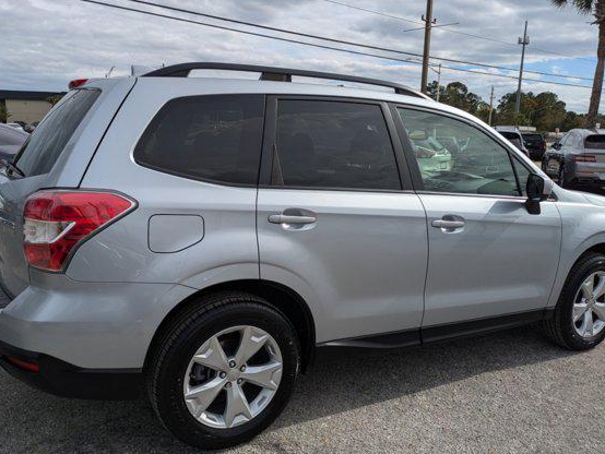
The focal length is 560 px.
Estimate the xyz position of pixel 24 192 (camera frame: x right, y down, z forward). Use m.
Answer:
(-1.26, -0.16, 2.55)

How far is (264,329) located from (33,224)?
1.12 m

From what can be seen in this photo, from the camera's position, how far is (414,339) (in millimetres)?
3226

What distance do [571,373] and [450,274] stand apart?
1.23 m

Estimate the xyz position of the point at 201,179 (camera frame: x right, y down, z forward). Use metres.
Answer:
(-0.46, -0.22, 2.56)

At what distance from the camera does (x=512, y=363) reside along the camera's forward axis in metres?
3.80

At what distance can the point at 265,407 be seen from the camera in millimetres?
2791

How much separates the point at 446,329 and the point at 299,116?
1.54m

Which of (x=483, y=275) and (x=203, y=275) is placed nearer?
(x=203, y=275)

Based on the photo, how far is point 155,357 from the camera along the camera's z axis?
2498 millimetres

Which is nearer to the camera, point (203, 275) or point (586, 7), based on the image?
point (203, 275)

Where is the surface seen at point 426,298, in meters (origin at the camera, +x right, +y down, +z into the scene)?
(0.71, 0.41, 3.19)

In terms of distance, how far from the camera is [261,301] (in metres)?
2.68

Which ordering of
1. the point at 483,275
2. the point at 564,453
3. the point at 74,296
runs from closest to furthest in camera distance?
1. the point at 74,296
2. the point at 564,453
3. the point at 483,275

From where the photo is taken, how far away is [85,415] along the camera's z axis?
3.03 m

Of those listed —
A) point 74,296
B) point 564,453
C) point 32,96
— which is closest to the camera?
point 74,296

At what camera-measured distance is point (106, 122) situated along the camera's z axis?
8.16 feet

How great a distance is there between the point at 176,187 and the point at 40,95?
249ft

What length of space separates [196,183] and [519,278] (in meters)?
2.19

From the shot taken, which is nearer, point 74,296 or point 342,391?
point 74,296

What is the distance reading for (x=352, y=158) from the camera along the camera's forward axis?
301 cm

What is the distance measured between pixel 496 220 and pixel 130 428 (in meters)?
2.36

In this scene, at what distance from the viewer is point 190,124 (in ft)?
8.55
